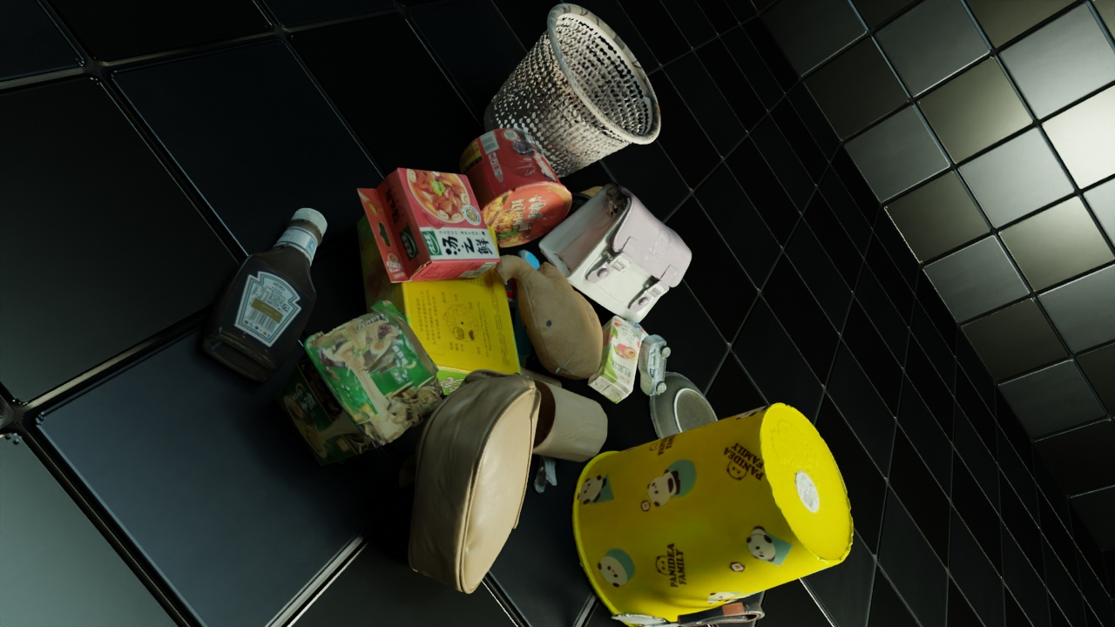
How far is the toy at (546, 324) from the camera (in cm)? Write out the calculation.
Endpoints: (519, 257), (577, 379)
Actual span: about 16.5 cm
Apparent span = sqrt((577 - 519)^2 + (379 - 257)^2) = 135 px
Focal length: about 800 px
Depth = focal length * actual span / apparent span = 800 * 16.5 / 135 = 97.8 cm
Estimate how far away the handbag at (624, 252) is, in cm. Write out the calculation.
Endpoints: (577, 209), (661, 296)
Actual span: about 17.0 cm
Apparent span = sqrt((661 - 577)^2 + (296 - 209)^2) = 121 px
Depth = focal length * actual span / apparent span = 800 * 17.0 / 121 = 112.4 cm
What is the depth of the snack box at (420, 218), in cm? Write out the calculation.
Endpoints: (404, 167), (447, 280)
Actual span: about 12.9 cm
Apparent span = sqrt((447 - 404)^2 + (280 - 167)^2) = 121 px
Depth = focal length * actual span / apparent span = 800 * 12.9 / 121 = 85.3 cm
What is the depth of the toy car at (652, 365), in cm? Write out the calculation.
Endpoints: (656, 335), (649, 396)
Actual span: about 8.9 cm
Apparent span = sqrt((656 - 649)^2 + (396 - 335)^2) = 61 px
Depth = focal length * actual span / apparent span = 800 * 8.9 / 61 = 116.7 cm
